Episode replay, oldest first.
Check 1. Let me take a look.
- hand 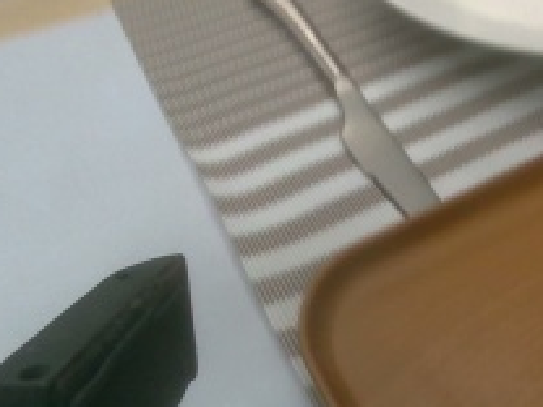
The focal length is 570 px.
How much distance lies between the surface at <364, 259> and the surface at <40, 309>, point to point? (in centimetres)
11.7

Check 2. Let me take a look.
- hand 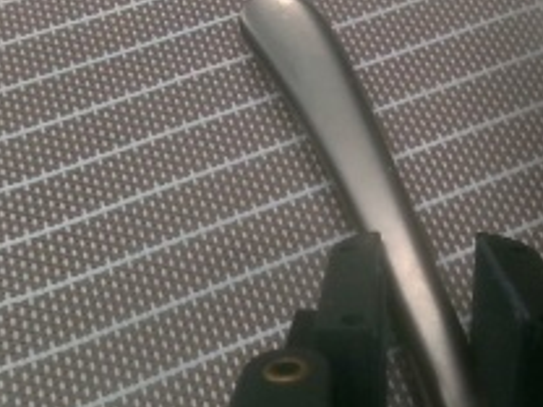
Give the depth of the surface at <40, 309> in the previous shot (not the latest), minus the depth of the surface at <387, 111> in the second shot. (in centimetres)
8.8

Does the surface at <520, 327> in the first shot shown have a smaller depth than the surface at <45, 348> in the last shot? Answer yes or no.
no

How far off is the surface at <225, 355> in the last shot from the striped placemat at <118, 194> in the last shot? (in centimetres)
4.2

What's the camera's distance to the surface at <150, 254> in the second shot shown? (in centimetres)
12.0

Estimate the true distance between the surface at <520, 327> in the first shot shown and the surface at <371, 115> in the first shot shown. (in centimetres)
12.1

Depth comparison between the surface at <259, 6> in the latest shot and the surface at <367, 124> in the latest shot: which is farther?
surface at <259, 6> in the latest shot

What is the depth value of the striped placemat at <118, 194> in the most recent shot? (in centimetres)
12.7

